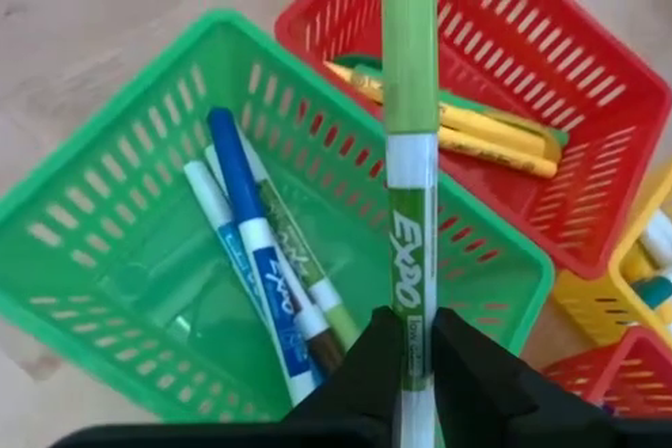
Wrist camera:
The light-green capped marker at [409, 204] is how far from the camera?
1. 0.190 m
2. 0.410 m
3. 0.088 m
3
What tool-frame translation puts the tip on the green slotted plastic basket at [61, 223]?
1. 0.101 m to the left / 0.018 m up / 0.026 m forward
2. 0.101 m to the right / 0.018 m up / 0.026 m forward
1
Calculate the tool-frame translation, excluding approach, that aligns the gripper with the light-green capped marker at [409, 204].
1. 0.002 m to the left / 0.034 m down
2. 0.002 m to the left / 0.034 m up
2
